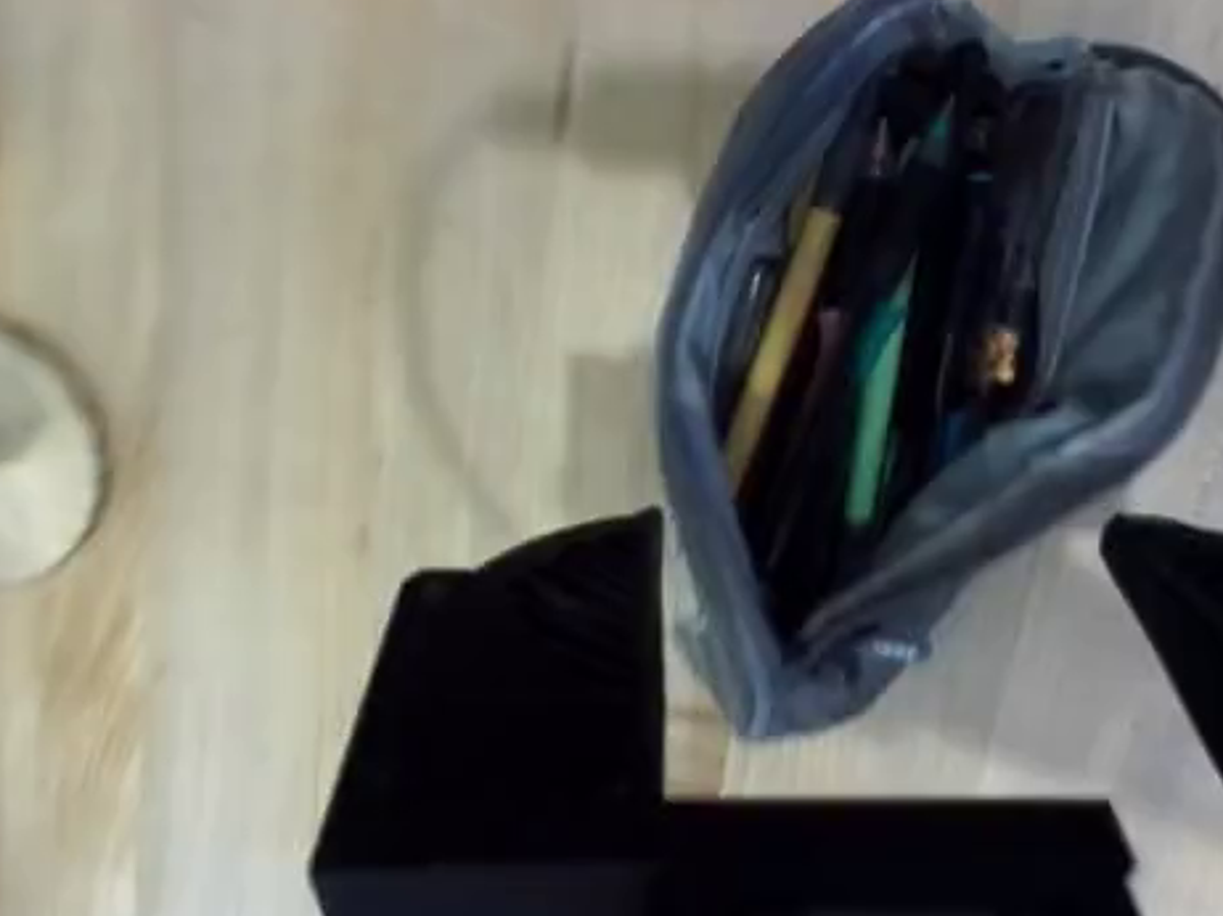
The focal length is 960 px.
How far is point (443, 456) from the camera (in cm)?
34.5
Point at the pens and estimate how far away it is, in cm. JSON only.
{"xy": [848, 371], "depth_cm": 28.3}
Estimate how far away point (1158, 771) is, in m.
0.341
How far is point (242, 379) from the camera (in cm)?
34.7
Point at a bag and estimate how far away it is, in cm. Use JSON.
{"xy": [954, 348], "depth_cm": 28.5}
